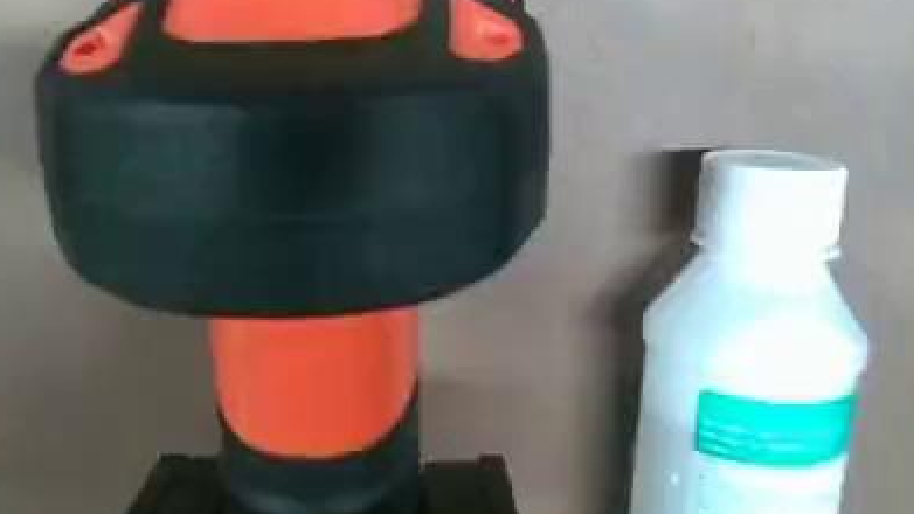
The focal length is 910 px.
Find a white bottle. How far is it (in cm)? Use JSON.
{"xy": [758, 349], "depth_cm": 18.0}
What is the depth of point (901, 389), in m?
0.223
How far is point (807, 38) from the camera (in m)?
0.203
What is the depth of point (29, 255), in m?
0.217
